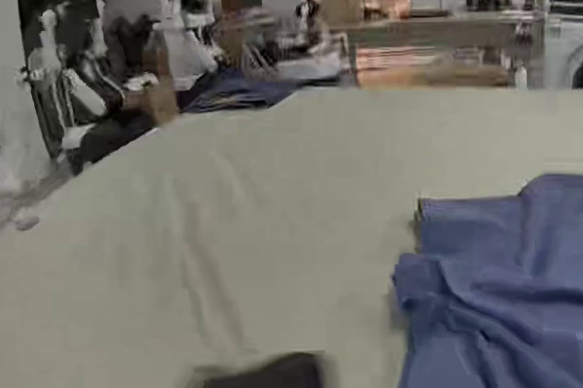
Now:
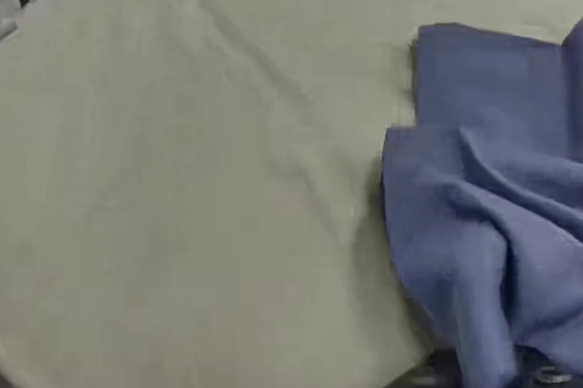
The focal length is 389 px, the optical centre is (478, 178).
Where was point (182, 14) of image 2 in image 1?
[174, 251]
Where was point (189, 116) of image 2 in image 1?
[178, 367]
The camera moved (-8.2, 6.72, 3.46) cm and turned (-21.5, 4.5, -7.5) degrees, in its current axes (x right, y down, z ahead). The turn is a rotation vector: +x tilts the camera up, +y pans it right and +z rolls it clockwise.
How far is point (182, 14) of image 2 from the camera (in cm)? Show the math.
In image 1: (174, 251)
Lens distortion: too large to triangulate
Depth ≈ 28.1 cm
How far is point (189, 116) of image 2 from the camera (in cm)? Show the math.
In image 1: (178, 367)
Lens distortion: too large to triangulate
Depth ≈ 20.1 cm
